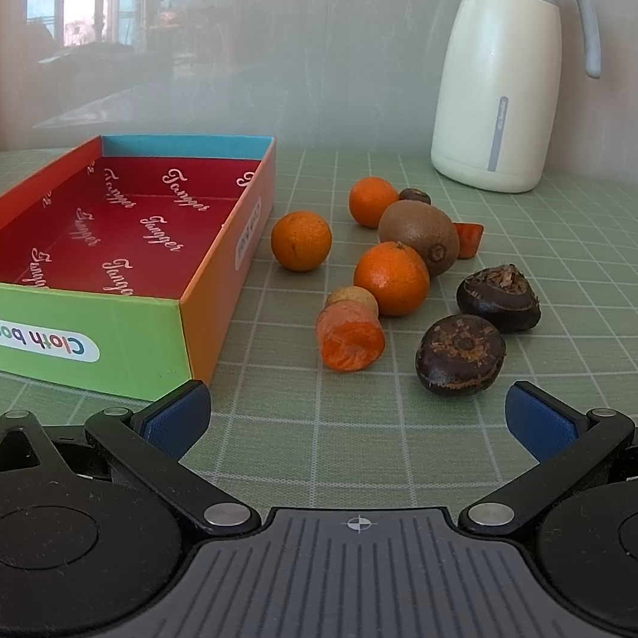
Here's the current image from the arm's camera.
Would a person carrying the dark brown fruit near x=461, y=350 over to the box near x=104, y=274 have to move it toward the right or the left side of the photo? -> left
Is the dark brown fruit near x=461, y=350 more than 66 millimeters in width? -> no
